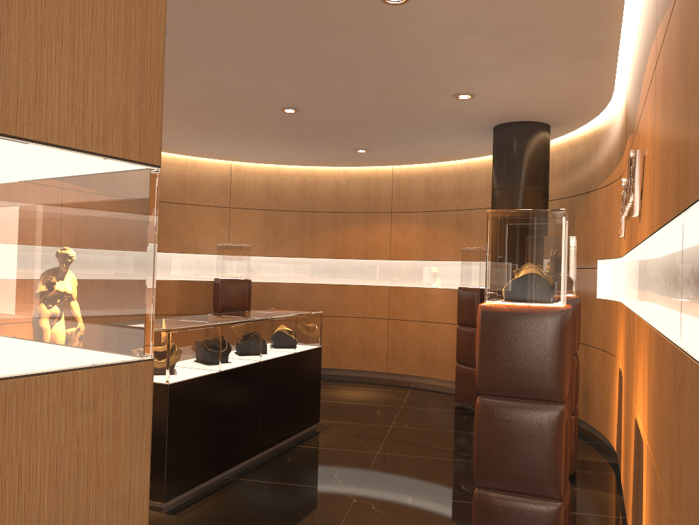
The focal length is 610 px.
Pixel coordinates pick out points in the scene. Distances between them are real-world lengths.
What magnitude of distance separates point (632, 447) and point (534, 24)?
2.72m

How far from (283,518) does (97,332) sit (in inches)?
128

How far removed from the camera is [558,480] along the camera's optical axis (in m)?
3.04

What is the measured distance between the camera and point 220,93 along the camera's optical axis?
580 cm

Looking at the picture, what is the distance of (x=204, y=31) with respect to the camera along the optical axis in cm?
427

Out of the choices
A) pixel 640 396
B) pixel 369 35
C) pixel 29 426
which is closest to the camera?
pixel 29 426

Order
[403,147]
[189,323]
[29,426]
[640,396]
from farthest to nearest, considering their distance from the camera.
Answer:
[403,147] > [189,323] > [640,396] > [29,426]

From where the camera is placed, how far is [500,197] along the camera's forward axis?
6583mm

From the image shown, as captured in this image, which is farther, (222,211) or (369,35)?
(222,211)

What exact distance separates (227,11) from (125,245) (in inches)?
125

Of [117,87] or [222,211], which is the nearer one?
[117,87]

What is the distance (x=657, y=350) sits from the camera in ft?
7.70

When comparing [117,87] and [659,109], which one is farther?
[659,109]

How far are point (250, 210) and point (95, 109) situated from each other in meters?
8.52

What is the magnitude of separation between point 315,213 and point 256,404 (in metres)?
4.97

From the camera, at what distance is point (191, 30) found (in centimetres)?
426

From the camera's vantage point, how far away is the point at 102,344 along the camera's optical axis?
117 cm

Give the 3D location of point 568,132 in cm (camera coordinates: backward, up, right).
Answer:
(-689, 148, 249)

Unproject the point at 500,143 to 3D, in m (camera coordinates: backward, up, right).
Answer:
(-6.60, 1.30, 1.65)

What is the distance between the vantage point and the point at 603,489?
4750 millimetres

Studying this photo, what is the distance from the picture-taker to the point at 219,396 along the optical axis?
4654mm

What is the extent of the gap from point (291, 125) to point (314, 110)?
741 mm

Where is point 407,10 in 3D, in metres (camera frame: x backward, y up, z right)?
(-3.84, 1.59, 0.37)
